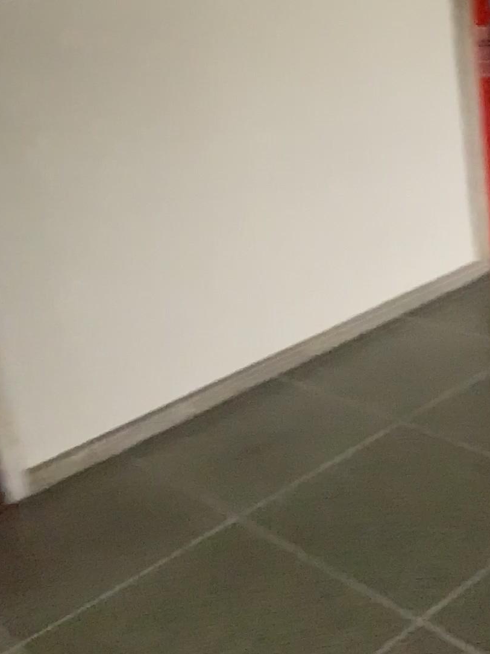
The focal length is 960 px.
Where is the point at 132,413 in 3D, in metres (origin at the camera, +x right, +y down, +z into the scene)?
(-0.38, 0.29, 3.33)

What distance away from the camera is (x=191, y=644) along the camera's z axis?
90.4 inches

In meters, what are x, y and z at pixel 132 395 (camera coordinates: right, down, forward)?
(-0.38, 0.23, 3.33)

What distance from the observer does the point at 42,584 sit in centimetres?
261

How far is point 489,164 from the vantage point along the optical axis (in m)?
4.20

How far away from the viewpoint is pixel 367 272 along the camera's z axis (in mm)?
3927

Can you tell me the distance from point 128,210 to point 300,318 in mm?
896

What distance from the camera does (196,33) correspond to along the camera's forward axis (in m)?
3.20

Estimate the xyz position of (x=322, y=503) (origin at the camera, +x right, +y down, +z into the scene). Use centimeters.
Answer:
(22, 49, 274)

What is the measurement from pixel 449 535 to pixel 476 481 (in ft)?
0.88

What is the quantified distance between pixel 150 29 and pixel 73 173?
1.79 ft

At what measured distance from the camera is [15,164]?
9.51ft

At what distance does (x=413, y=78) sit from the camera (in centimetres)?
391

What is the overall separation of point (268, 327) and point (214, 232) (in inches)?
18.0

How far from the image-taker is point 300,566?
2.49 m

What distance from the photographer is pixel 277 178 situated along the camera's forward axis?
11.6 ft
